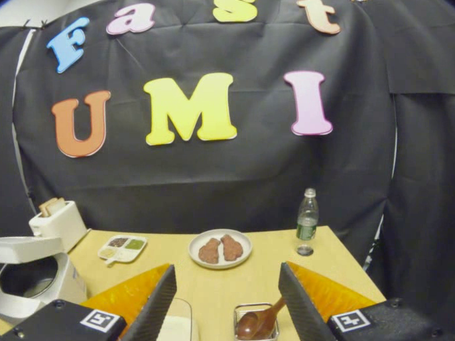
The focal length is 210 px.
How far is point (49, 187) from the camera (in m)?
0.755
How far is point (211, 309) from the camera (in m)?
0.420
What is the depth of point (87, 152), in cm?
76.9
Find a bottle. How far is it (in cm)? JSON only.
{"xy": [308, 209], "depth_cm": 57.5}
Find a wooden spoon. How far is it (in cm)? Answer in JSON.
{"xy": [255, 325], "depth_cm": 28.7}
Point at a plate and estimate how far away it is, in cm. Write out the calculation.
Pixel: (217, 232)
Edges: (188, 249), (251, 249)
Apparent span = 251 - 188 = 63 px
Actual span ≈ 20.4 cm
Distance from the camera = focal length × actual span / apparent span = 210 × 20.4 / 63 = 68.0 cm
